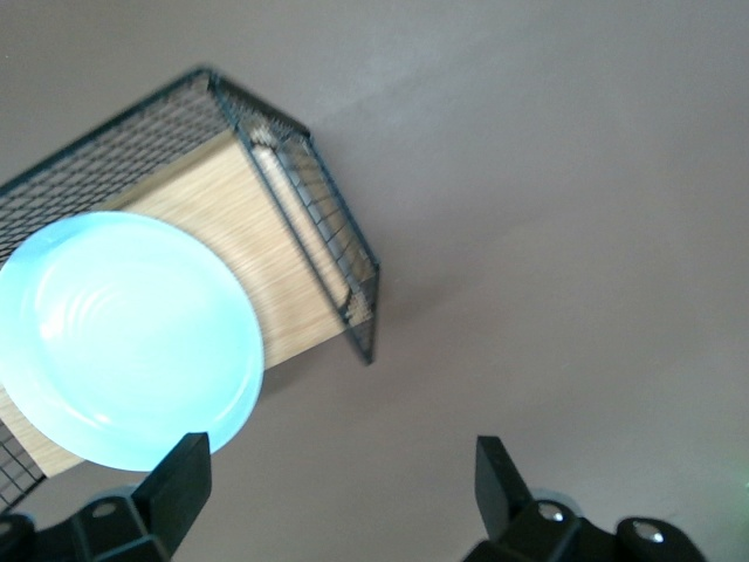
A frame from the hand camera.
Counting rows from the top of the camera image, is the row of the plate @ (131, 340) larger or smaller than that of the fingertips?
Smaller.

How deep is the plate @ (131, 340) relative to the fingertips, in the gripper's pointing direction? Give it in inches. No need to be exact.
Approx. 6 inches.

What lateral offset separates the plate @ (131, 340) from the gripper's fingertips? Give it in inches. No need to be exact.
6 inches to the left.

